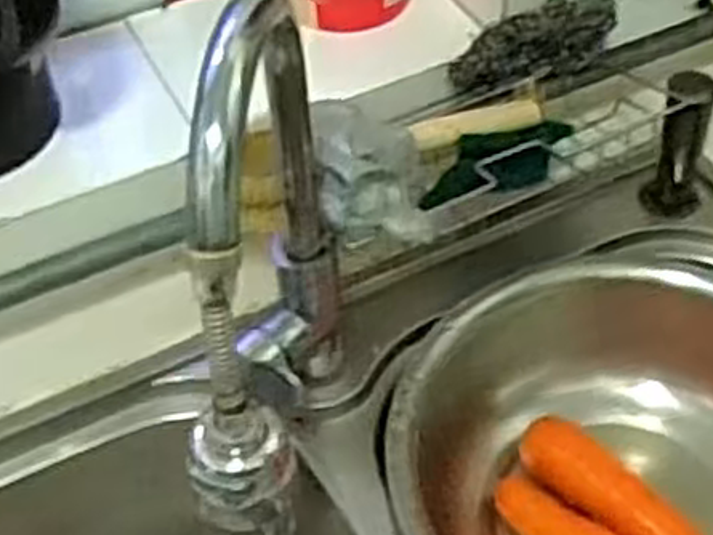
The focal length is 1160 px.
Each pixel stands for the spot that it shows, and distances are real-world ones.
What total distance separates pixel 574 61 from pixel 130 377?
391mm

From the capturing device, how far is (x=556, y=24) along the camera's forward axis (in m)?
0.834

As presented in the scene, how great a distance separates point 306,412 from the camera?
76.4 centimetres

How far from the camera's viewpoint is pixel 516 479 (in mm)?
820

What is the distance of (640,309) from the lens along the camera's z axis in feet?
2.706

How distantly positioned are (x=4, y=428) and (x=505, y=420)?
1.109 feet

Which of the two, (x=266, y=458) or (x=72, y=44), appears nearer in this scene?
(x=266, y=458)

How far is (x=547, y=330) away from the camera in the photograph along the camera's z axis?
0.861 meters

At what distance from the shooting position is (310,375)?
78.4cm

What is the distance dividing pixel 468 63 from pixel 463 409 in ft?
0.809

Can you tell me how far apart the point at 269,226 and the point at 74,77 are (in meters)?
0.219

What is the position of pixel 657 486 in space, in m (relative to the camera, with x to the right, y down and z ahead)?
(0.216, 0.156, 0.832)

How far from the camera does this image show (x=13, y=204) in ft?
2.671

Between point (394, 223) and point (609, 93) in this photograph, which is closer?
point (394, 223)

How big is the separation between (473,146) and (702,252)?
187 millimetres

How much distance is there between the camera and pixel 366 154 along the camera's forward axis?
2.376ft

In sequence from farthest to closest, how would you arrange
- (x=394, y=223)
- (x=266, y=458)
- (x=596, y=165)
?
1. (x=596, y=165)
2. (x=394, y=223)
3. (x=266, y=458)

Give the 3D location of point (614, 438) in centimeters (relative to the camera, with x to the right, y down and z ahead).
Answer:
(18.8, 12.4, 84.7)

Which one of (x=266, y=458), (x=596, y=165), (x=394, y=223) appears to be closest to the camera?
(x=266, y=458)

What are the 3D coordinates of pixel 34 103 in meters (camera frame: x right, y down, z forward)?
(-0.224, -0.115, 0.808)

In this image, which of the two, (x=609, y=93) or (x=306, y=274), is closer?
(x=306, y=274)

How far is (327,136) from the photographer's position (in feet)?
2.375

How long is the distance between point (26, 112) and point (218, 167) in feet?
1.237
